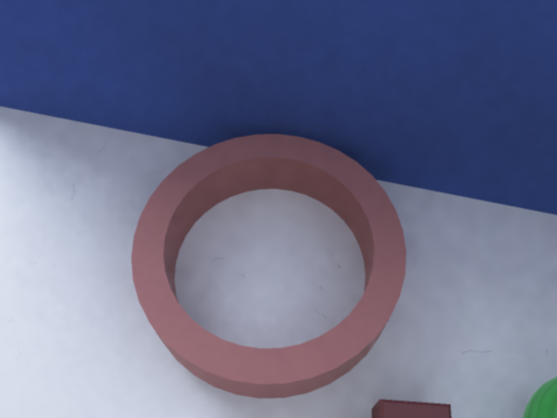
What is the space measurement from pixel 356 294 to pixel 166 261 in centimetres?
7.4

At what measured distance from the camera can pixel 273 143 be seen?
22.1 centimetres

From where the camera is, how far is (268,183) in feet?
0.770

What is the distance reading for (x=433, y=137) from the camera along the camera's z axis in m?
0.208

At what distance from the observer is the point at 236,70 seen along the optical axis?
0.202 meters

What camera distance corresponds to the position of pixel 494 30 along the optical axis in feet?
0.529

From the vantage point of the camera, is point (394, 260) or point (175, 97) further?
point (175, 97)

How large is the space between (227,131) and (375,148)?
6.3 cm

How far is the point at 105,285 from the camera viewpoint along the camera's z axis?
0.217m

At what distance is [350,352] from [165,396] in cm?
6.9

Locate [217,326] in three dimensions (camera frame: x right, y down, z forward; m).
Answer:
(-0.023, 0.045, 0.209)

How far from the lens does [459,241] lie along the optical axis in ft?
0.743

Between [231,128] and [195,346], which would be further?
[231,128]

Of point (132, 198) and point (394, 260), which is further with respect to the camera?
point (132, 198)

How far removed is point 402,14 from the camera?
0.164 m

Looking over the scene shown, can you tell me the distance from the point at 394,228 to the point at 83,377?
0.125 m

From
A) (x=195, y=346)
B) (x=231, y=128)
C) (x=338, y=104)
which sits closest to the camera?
(x=195, y=346)

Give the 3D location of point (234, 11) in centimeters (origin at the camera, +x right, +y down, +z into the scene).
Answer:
(-1.4, -6.4, 17.8)

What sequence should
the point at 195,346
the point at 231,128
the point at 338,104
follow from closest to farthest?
the point at 195,346 < the point at 338,104 < the point at 231,128

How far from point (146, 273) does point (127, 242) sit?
37 mm

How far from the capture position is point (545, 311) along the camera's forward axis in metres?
0.212

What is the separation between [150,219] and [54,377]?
0.219 feet

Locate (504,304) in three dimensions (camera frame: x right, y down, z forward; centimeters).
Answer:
(8.7, 3.7, 21.3)
